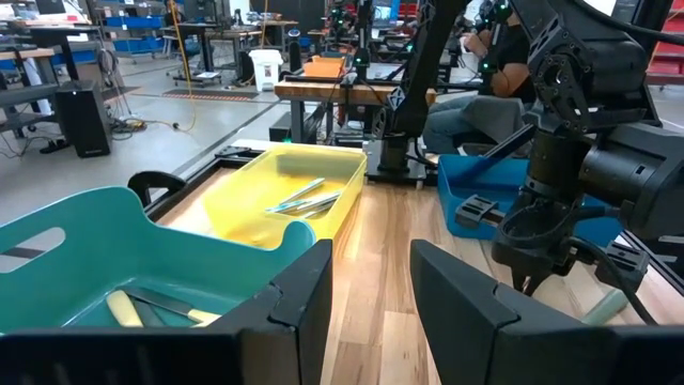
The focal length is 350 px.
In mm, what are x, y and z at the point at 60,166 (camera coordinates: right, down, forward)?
(-2288, -232, 2756)

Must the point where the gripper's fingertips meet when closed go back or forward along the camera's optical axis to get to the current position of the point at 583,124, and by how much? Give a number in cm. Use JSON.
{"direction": "forward", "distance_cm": 17.1}

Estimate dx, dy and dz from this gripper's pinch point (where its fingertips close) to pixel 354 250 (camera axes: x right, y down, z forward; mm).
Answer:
(4, 59, 380)

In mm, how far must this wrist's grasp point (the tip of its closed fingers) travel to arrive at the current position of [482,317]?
49

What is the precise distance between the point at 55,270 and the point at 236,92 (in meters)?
5.103

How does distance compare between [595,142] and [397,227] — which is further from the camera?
[397,227]

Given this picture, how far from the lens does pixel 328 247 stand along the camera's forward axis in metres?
0.097

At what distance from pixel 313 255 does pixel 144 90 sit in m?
5.846

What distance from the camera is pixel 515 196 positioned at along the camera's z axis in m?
0.653

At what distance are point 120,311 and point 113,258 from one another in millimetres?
72

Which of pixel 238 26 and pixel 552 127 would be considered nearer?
pixel 552 127

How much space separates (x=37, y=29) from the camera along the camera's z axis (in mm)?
3142

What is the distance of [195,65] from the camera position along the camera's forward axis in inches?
206.79

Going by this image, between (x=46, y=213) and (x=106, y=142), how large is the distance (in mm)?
3251

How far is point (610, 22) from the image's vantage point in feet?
0.969

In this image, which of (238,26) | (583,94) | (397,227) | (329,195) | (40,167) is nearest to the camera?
(583,94)

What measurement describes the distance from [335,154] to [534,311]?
0.647 meters

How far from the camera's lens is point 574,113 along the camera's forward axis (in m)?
0.284

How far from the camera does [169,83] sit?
5192 mm

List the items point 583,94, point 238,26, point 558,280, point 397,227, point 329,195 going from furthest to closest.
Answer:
point 238,26, point 329,195, point 397,227, point 558,280, point 583,94

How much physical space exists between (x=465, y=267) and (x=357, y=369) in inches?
10.93

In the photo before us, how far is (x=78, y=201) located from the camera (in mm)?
355

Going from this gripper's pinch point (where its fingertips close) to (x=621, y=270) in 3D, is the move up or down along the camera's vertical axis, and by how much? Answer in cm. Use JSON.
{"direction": "down", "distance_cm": 5.1}

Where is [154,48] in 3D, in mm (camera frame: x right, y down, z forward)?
(-2779, -2143, 5018)

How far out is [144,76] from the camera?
527.9 centimetres

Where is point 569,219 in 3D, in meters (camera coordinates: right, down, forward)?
(0.203, 0.022, 0.310)
